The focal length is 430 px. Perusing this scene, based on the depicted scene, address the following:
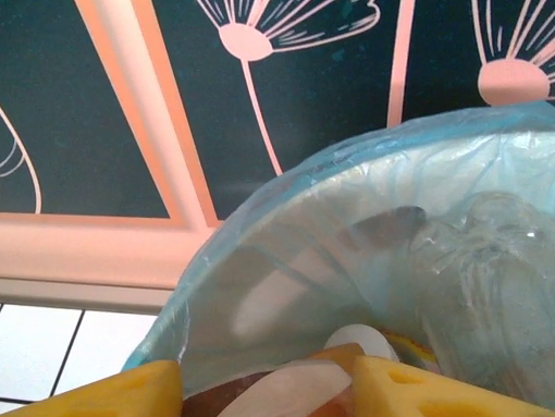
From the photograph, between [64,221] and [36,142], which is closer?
[36,142]

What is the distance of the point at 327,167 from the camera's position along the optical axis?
143 millimetres

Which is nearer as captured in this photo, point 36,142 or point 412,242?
point 412,242

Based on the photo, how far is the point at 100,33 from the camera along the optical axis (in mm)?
240

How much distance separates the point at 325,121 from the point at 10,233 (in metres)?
0.346

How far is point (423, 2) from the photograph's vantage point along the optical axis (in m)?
0.213

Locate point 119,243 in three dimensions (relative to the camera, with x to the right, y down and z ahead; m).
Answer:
(-0.156, 0.034, 0.416)

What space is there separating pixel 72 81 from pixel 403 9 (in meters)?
0.199

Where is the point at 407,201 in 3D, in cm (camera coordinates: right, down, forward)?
(4.6, -0.2, 15.7)

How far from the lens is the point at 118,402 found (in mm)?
69

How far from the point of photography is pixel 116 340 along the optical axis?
0.425 m

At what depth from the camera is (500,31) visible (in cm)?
22.2

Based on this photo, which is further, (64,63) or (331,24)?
(64,63)

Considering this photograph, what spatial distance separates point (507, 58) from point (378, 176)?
14.1cm

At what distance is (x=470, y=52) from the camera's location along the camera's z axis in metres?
0.232

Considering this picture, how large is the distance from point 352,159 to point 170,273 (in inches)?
13.69

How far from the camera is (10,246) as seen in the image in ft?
1.458
